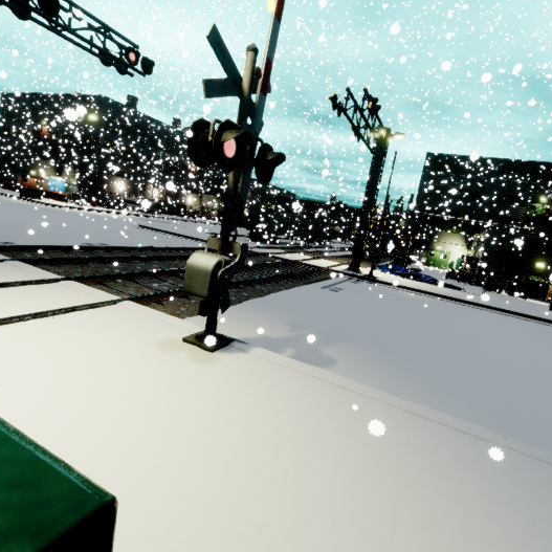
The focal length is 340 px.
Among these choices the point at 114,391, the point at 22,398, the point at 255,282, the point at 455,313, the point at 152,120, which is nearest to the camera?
the point at 22,398

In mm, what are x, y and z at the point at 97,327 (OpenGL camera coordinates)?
(-3240, -935, -6228)

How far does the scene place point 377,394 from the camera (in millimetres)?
5338

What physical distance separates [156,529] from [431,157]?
1994 inches

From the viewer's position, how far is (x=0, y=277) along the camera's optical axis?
322 inches

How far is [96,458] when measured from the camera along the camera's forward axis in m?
3.20

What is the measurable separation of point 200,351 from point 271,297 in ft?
20.3

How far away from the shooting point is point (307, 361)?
6919 mm

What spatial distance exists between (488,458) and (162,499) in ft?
12.9

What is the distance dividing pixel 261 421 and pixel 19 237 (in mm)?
15896

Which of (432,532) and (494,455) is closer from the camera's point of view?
(494,455)

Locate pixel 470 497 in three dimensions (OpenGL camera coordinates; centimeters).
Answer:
(205, -232, -346)

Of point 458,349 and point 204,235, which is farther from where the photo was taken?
point 204,235

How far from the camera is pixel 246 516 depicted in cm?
284

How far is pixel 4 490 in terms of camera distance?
1593mm

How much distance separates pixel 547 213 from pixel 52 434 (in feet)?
132

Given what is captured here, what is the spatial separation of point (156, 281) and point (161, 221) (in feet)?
108

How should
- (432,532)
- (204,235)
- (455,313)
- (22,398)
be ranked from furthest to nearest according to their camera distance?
(204,235), (455,313), (22,398), (432,532)

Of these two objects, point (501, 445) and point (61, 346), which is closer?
point (501, 445)

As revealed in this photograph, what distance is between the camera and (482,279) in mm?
29303

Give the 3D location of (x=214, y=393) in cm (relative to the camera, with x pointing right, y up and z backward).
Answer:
(-84, -161, -464)

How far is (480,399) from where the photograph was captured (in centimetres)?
652

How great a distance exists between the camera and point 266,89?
240 inches
